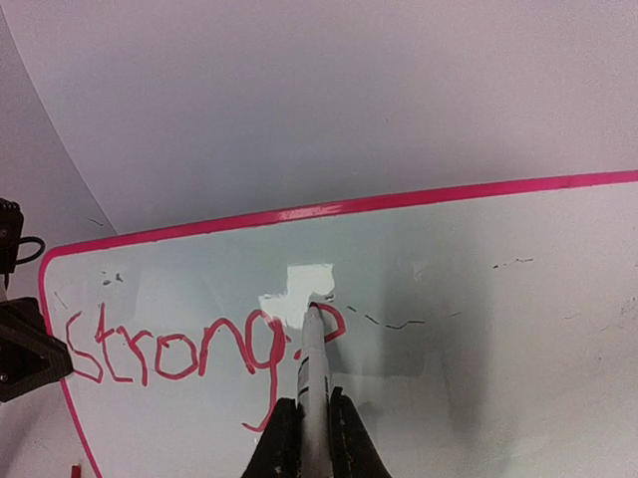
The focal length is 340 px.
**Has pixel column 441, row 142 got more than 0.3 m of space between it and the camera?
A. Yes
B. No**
A

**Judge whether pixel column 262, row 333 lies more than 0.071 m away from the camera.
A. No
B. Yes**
B

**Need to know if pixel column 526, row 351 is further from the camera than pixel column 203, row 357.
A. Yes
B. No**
B

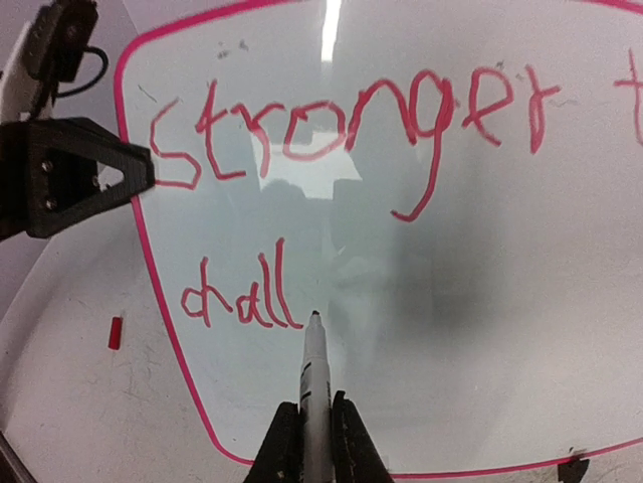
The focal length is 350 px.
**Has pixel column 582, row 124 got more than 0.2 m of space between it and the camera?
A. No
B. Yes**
A

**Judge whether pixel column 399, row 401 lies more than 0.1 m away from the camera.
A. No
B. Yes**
B

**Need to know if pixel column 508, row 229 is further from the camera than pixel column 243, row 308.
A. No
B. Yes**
A

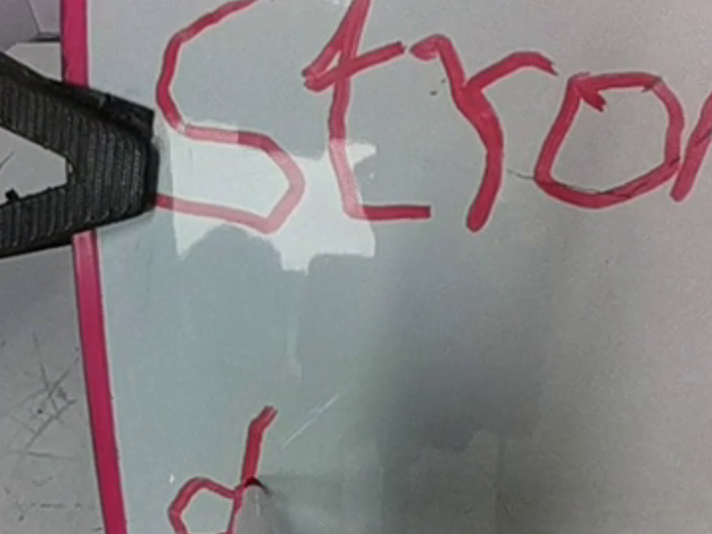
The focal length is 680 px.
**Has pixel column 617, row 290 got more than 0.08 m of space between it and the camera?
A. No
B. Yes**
B

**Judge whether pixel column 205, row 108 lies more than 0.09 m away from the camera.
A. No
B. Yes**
B

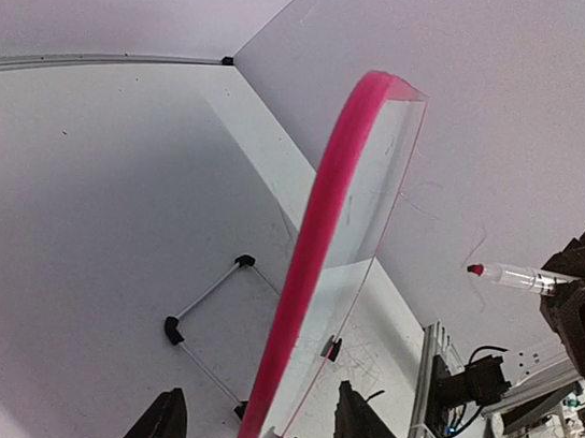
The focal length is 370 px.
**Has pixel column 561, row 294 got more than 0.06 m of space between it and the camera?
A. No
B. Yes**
B

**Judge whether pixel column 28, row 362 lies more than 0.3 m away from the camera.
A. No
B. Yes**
A

